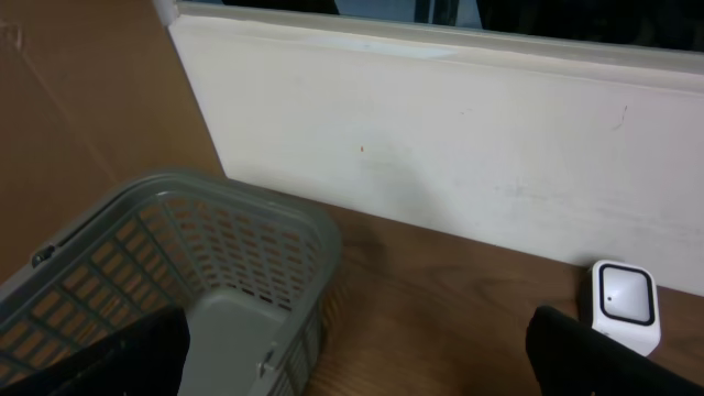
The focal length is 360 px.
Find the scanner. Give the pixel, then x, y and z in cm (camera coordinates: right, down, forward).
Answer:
[623,305], at (40.4, 16.1, 53.2)

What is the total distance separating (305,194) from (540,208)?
1.555ft

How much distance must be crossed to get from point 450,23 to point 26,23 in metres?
0.54

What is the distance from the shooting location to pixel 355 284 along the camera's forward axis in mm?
656

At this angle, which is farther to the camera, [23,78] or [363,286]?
[363,286]

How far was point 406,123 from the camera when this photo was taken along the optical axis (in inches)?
23.01

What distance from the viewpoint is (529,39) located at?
47.3 cm

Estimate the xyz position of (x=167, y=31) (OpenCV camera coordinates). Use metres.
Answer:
(-0.319, -0.285, 0.604)

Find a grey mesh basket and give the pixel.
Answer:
(253, 238)

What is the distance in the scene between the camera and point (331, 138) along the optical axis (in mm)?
663

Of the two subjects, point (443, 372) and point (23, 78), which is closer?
point (23, 78)

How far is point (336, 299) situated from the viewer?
0.64 m

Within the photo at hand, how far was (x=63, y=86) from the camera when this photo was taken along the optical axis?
0.47 metres

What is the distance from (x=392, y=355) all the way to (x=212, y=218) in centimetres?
34.5

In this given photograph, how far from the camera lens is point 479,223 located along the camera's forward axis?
26.92 inches

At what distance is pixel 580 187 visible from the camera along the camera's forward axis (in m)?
0.55

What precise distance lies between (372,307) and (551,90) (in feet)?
1.42

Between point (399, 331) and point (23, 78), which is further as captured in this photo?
point (399, 331)

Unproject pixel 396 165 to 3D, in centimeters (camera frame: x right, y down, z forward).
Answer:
(7.6, -6.0, 65.5)
